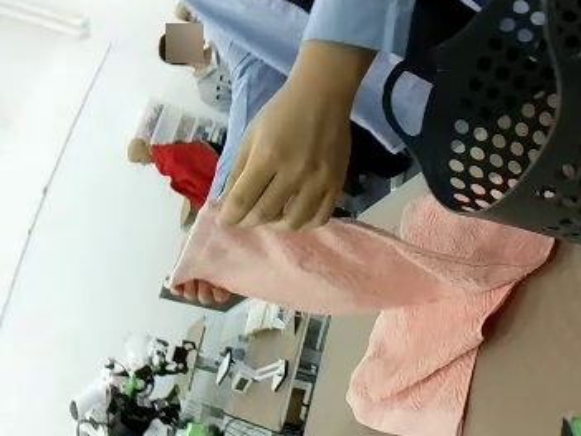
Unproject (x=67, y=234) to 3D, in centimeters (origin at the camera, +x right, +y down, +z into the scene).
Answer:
(-187.3, 11.4, 479.6)

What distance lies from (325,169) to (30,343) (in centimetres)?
463.4

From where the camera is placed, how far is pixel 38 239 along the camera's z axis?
15.451 feet

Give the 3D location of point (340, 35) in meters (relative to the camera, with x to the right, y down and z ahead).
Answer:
(0.041, -0.162, 0.517)

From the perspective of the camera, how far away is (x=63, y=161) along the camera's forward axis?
4.905 m

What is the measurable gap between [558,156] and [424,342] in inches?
20.81

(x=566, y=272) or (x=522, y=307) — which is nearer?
(x=566, y=272)

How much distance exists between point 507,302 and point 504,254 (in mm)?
65

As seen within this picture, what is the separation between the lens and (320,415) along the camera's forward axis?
116.7cm

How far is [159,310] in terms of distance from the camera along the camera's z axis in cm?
489.9

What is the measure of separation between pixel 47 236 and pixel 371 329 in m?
4.263

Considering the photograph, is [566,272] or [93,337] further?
[93,337]

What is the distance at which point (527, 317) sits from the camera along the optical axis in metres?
0.629

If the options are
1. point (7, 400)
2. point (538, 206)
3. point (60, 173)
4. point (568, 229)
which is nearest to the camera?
point (538, 206)

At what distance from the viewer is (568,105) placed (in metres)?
0.333

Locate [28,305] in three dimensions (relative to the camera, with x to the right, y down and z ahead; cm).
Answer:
(-215.2, 67.3, 456.5)

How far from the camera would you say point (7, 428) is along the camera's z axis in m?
4.269

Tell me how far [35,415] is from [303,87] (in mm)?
4689

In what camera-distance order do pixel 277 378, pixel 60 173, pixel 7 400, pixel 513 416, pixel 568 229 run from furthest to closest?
pixel 60 173 > pixel 7 400 > pixel 277 378 > pixel 513 416 > pixel 568 229

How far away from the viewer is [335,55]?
0.522m

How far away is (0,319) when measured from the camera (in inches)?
175.50

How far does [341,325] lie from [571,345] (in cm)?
70.4

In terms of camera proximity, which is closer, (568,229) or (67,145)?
(568,229)
